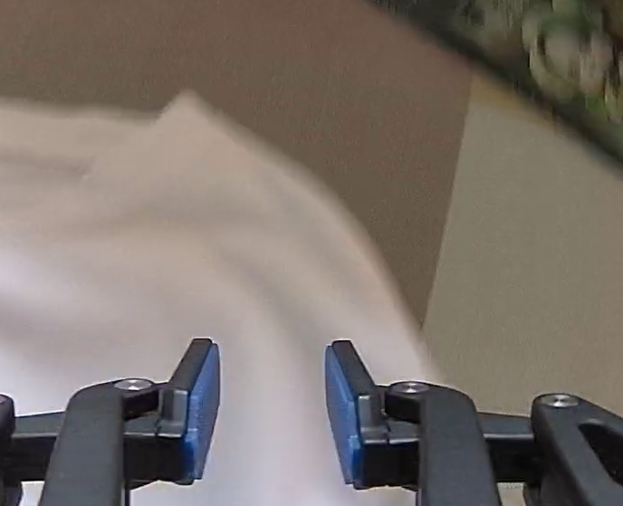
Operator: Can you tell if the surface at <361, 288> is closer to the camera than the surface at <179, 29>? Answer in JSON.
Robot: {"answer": true}
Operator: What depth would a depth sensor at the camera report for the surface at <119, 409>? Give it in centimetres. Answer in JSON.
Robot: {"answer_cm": 9.1}
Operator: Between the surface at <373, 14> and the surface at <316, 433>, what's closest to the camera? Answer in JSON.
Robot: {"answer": "surface at <316, 433>"}
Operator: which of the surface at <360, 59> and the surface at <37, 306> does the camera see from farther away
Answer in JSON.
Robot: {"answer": "surface at <360, 59>"}
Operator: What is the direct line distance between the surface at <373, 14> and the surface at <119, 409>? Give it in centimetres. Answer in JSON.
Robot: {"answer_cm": 25.0}
